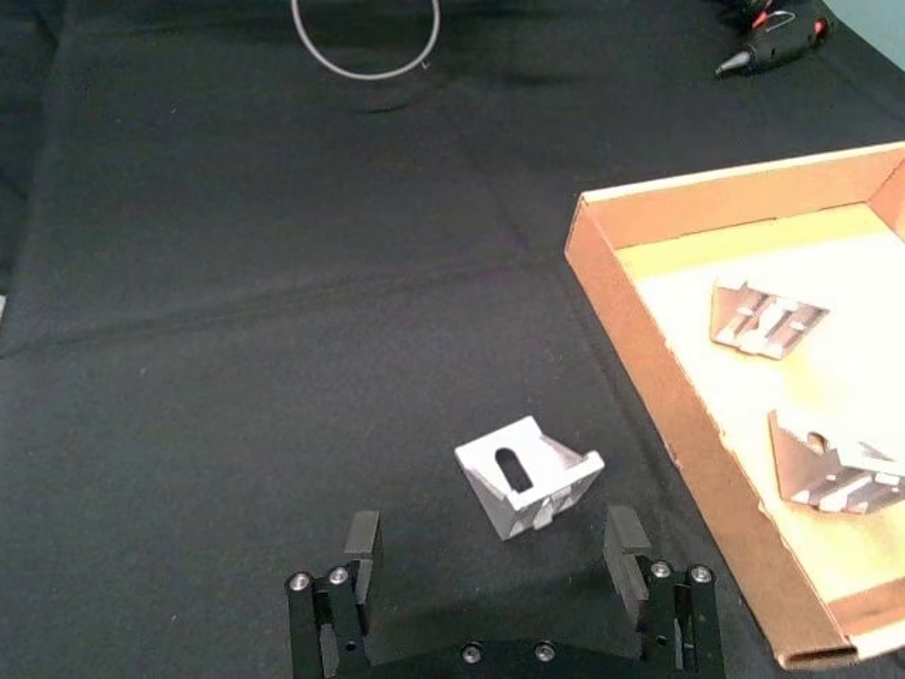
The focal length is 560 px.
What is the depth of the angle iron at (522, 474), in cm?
20.6
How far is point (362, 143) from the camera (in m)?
0.33
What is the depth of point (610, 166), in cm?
33.5
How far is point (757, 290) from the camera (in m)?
0.23
